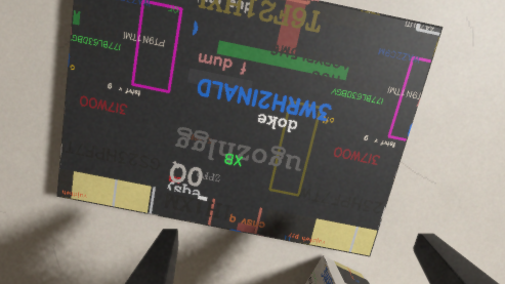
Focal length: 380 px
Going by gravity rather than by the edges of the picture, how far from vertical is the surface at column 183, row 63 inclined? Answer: 90°.
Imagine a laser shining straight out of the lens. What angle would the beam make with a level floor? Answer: 80°.
